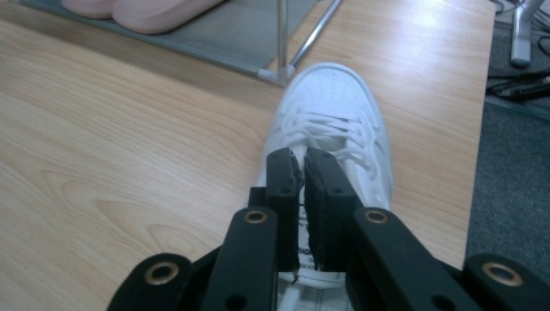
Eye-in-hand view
Q1. What distance separates point (428, 169) from the camera?
A1. 0.259 metres

Q2. Of point (484, 219) and point (247, 92), which is a longer way from the camera?
A2. Point (484, 219)

Q3. Which is more close to camera, point (100, 139) or point (51, 84)?
A3. Point (100, 139)

